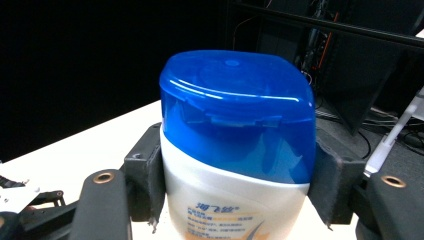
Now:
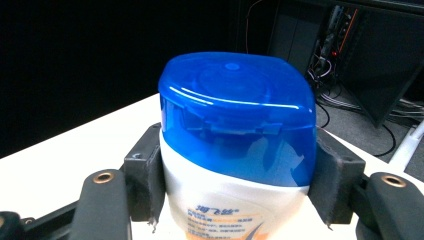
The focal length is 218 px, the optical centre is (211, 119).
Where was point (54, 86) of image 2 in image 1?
[59, 97]
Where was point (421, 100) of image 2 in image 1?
[394, 110]
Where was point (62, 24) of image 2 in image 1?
[69, 43]
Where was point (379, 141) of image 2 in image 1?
[356, 148]
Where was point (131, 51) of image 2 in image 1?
[128, 66]
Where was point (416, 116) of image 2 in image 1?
[389, 125]
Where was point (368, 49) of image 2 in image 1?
[343, 64]
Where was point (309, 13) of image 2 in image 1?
[288, 33]
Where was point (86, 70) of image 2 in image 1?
[87, 83]
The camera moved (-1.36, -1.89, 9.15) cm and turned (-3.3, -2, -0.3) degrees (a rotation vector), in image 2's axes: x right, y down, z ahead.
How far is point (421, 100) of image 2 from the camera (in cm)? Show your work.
In image 1: (394, 110)
Lens distortion: small
Corrected for the turn = (394, 110) rotated by (3.3, 2, 0.3) degrees = (408, 98)
Shift in x = 408 - 421 = -13 px
Pixels from centre = 408 - 211 = 197 px
Depth = (focal length * move right - pixels from centre * move ahead) / shift = (218 * (-1.36) - 197 * 9.15) / (-13) = (-296.48 - 1802.55) / (-13) = -2099.03 / (-13) = 161.5 cm
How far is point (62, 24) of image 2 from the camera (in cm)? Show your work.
In image 1: (69, 43)
Lens distortion: small
Corrected for the turn = (69, 43) rotated by (3.3, 2, 0.3) degrees = (77, 30)
Shift in x = 77 - 62 = 15 px
Pixels from centre = 77 - 211 = -134 px
Depth = (focal length * move right - pixels from centre * move ahead) / shift = (218 * (-1.36) - (-134) * 9.15) / 15 = (-296.48 - (-1226.1)) / 15 = 929.62 / 15 = 62.0 cm
